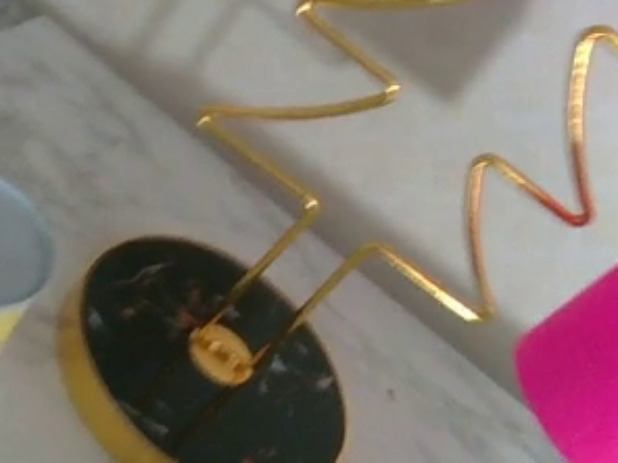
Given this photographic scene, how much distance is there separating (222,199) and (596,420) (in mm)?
303

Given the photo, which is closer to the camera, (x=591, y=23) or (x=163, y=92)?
(x=591, y=23)

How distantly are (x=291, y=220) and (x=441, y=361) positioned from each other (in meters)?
0.138

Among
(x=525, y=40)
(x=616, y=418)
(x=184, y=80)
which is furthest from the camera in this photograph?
(x=184, y=80)

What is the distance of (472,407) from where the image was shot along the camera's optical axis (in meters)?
0.539

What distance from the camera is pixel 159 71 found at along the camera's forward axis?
0.566 metres

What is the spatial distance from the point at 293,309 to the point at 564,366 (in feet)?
0.636

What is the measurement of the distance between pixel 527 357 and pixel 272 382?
0.143 meters

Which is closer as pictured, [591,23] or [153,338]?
[153,338]

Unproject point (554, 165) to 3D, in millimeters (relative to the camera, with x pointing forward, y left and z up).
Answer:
(526, -151, 40)

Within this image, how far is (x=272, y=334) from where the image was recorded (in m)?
0.428

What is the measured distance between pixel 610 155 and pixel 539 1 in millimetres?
104

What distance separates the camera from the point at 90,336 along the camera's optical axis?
351 millimetres

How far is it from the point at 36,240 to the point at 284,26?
10.83 inches

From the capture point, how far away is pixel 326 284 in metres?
0.367

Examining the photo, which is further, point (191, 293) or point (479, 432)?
point (479, 432)

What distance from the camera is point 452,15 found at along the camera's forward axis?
1.645 ft

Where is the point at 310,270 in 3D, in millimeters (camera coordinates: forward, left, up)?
(532, 0, -25)

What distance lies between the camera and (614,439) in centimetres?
27.8

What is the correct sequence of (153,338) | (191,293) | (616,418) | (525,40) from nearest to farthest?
(616,418) < (153,338) < (191,293) < (525,40)

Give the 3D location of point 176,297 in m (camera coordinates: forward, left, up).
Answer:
(0.403, 0.066, -0.033)

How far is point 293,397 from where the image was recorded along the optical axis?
40.6 centimetres

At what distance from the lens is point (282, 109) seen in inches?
21.64
